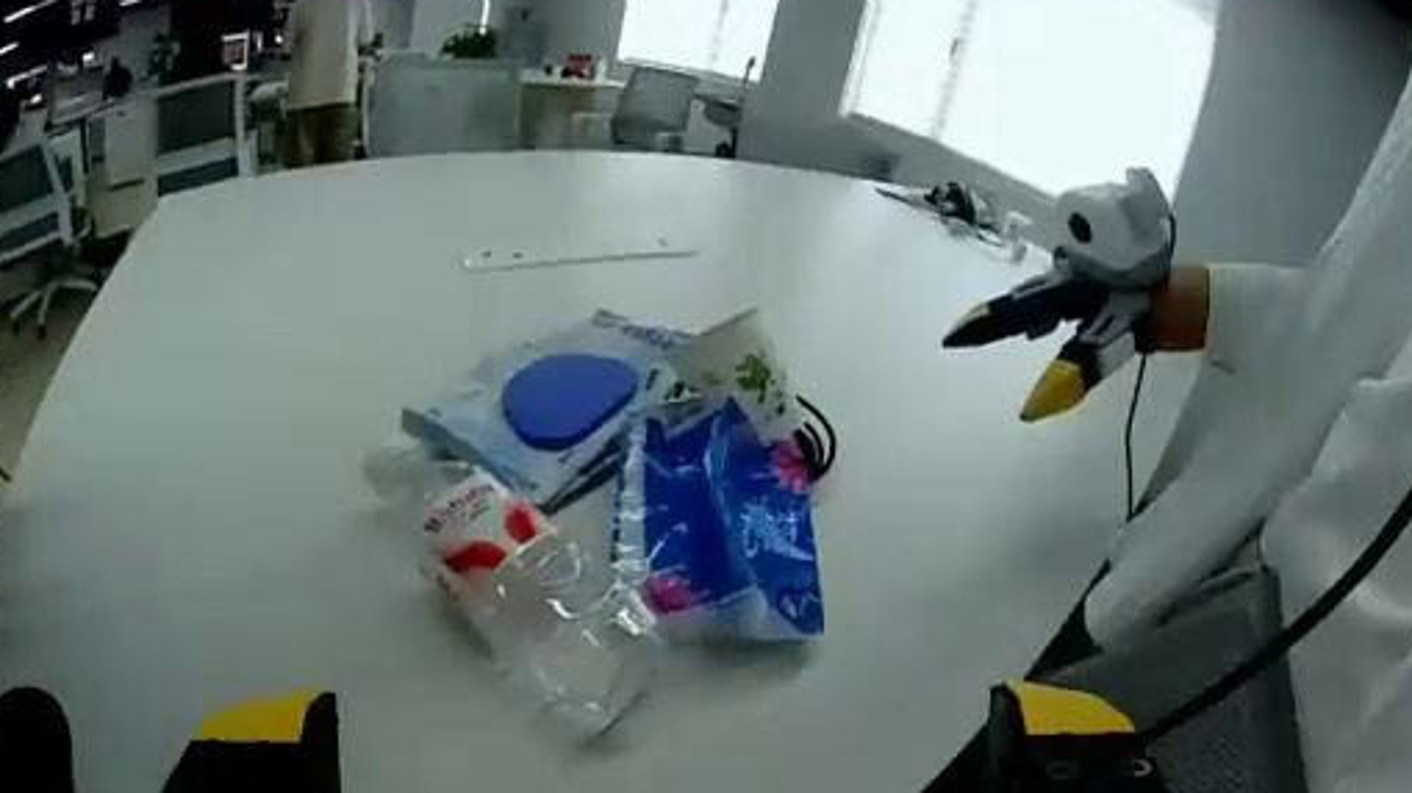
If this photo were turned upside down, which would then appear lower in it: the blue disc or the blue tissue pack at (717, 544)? the blue disc
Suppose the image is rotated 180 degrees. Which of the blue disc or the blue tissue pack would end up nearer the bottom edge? the blue disc
